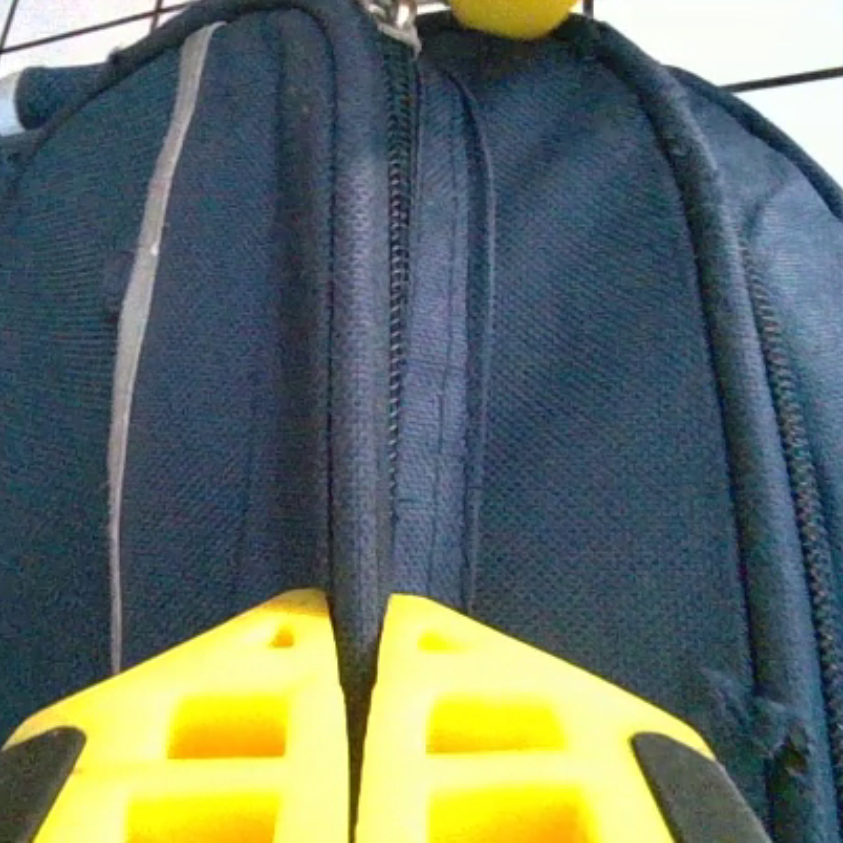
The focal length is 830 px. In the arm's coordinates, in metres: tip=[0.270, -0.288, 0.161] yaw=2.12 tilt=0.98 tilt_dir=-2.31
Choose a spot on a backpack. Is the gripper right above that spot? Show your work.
Backpack: pixel (604, 466)
Where the gripper would land: (553, 712)
Offset right in the image ≈ 0.030 m
Offset up in the image ≈ 0.024 m
Image right, in the arm's axes = (cos(yaw), sin(yaw)) = (cos(2.12), sin(2.12)) = (-0.522, 0.853)
Image up, in the arm's axes = (-sin(yaw), cos(yaw)) = (-0.853, -0.522)
Move = offset right × image right + offset up × image up = 0.030 × (-0.522, 0.853) + 0.024 × (-0.853, -0.522) = (-0.036, 0.013) m
Target = tip + move = (0.270, -0.288) + (-0.036, 0.013) = (0.234, -0.275) m
Length of the move = √((-0.036)² + 0.013²) = 0.038 m
Lined up (within 0.02 m)? 0.038 ≥ 0.02, so no
